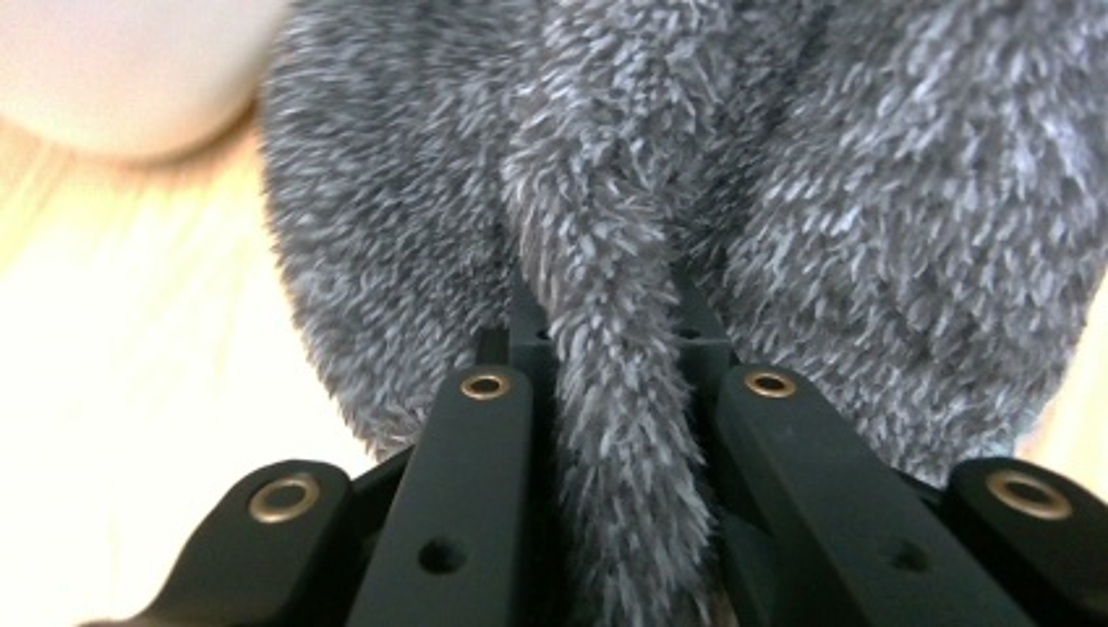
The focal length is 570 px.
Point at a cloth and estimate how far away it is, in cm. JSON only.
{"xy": [814, 197], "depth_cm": 10.1}
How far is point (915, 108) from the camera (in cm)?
9.7
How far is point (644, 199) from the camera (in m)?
0.090
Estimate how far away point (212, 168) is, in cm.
15.0
